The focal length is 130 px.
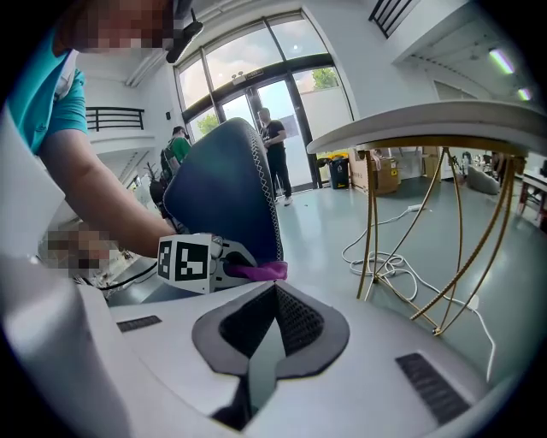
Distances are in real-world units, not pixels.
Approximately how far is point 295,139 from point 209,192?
2533 mm

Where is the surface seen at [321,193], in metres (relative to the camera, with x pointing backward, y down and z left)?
(-2.205, -0.437, -0.836)

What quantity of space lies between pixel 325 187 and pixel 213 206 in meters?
2.55

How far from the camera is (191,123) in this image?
2424 millimetres

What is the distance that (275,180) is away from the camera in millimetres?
2308

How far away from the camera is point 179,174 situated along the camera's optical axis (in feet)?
1.23

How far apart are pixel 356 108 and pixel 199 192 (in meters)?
2.74

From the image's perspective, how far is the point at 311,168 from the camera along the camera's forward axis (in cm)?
245.5

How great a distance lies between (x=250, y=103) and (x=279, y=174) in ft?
5.48

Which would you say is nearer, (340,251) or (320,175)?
(340,251)

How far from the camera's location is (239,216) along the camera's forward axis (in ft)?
1.01

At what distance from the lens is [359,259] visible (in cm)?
70.8

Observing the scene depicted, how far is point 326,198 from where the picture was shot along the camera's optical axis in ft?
6.37

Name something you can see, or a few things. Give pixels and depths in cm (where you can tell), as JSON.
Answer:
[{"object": "glass doors", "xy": [292, 133]}, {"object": "chair backrest", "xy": [226, 192], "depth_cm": 30.1}, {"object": "purple cloth", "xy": [261, 270], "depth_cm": 25.8}]

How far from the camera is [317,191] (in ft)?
8.03

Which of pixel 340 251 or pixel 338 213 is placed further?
pixel 338 213

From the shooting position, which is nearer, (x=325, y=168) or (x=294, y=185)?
(x=325, y=168)

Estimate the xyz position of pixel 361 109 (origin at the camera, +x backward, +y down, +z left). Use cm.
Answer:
(-157.3, -186.9, -147.8)
